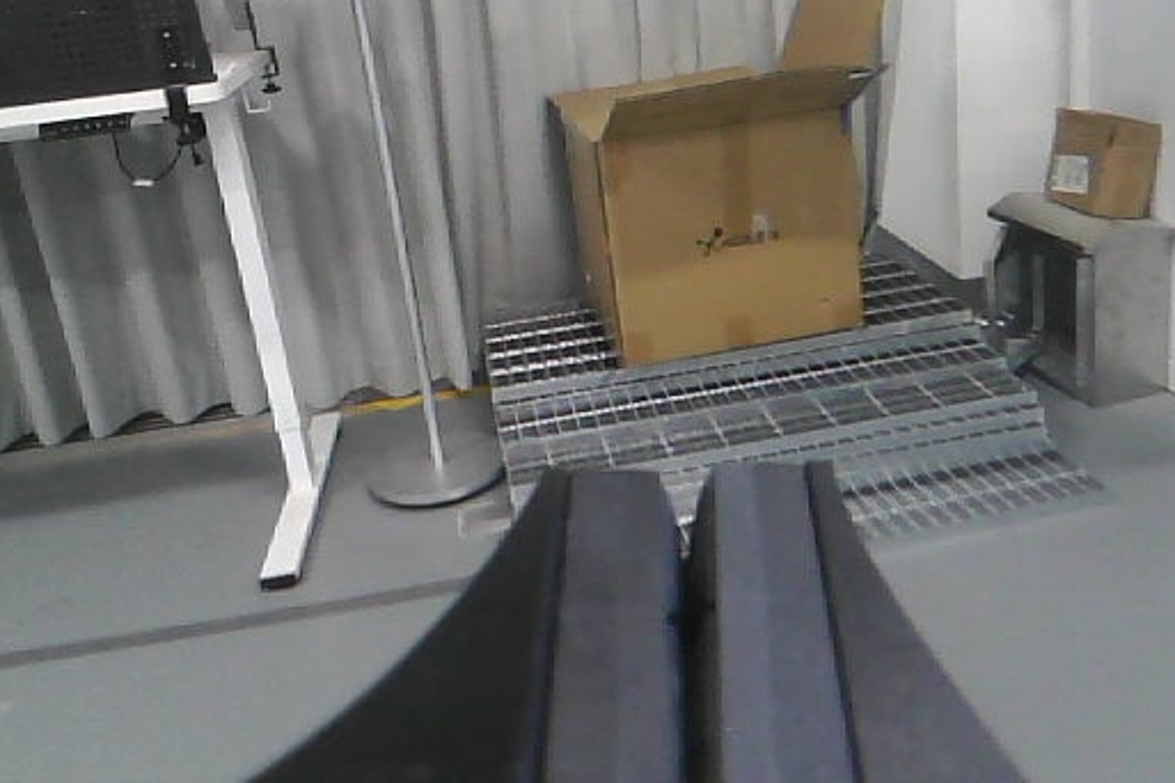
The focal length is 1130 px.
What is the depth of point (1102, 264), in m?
2.263
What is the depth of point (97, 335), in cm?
249.0
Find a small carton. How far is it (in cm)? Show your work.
Pixel: (1105, 156)
Edge pixels: (1052, 156), (1154, 173)
Apparent size = √((1154 − 1052)² + (173 − 156)²) = 103 px
Physical size ≈ 21.4 cm
Distance from the camera = focal length × physical size / apparent size = 1130 × 21.4 / 103 = 234.8 cm
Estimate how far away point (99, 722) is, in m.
1.639
